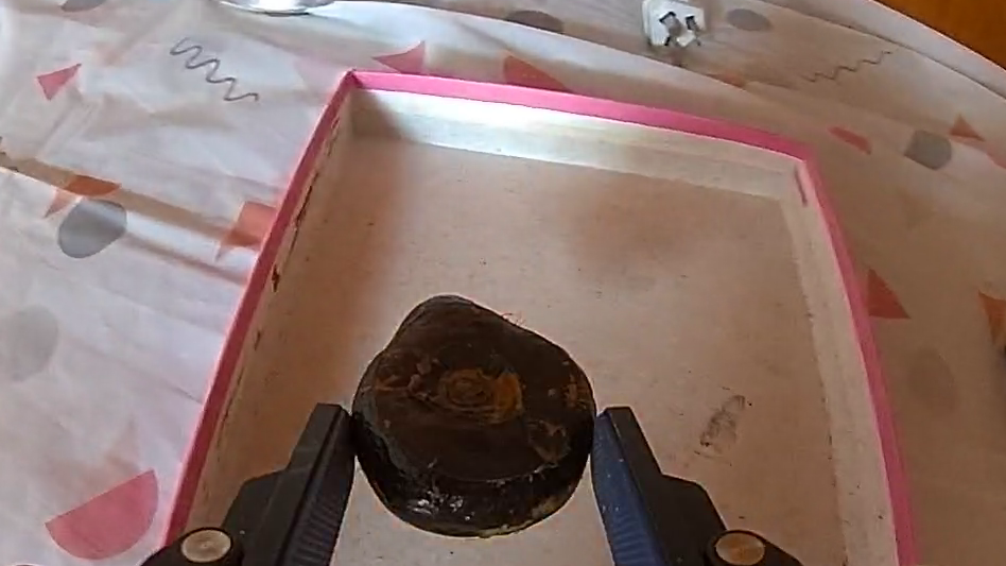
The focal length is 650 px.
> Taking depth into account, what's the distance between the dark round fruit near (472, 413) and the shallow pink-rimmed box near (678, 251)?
0.14 m
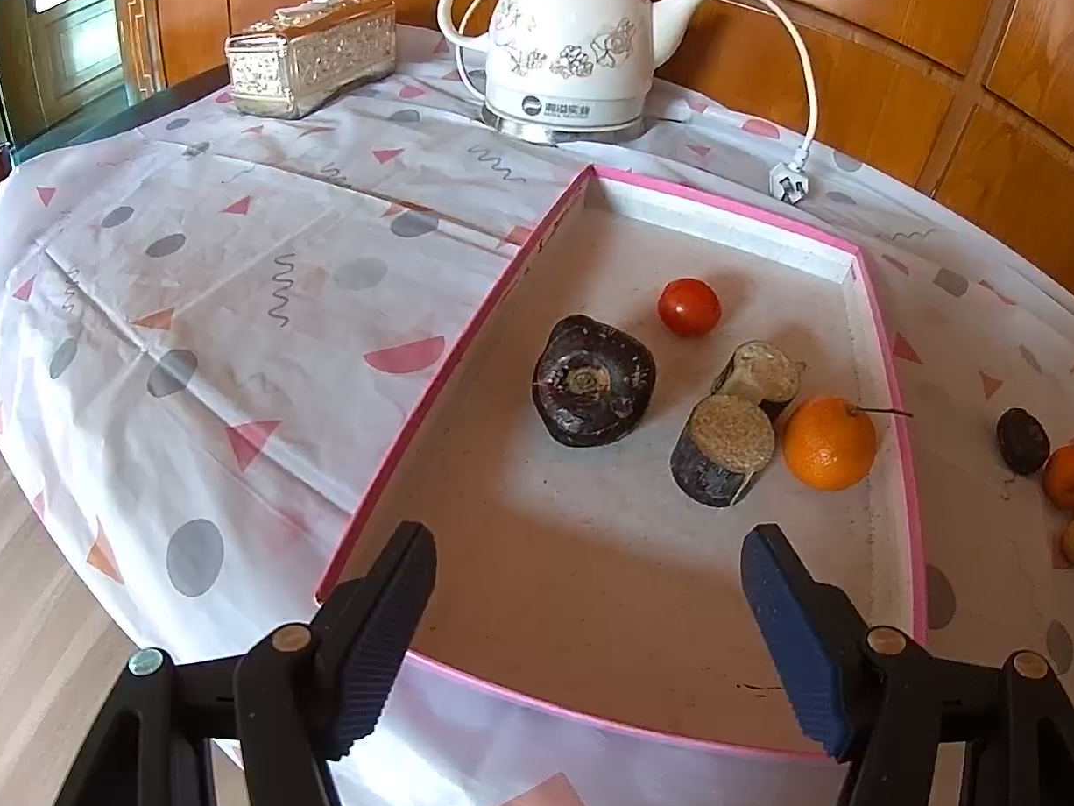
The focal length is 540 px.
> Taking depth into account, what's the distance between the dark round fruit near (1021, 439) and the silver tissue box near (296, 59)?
0.65 m
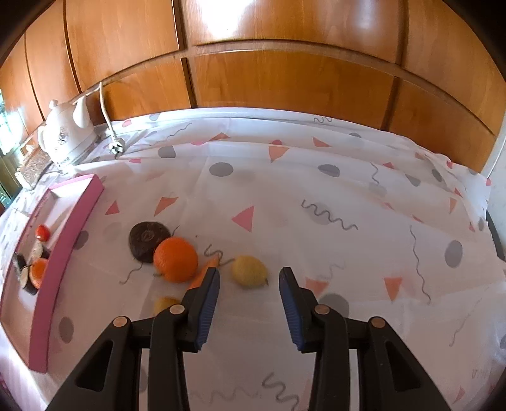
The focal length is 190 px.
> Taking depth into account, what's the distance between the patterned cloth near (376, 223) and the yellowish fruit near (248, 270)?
0.15 m
